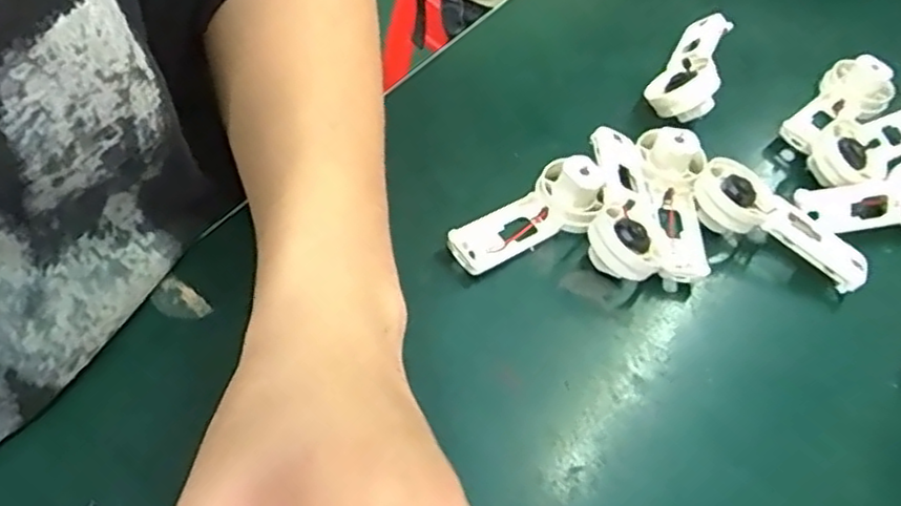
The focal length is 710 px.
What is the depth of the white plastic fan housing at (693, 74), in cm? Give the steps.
Edge pixels: (730, 22), (664, 118)
Physical size ≈ 6.9 cm
Apparent size = √((730 − 664)² + (118 − 22)²) = 116 px
Depth = focal length × physical size ÷ apparent size = 710 × 6.9 ÷ 116 = 42.2 cm
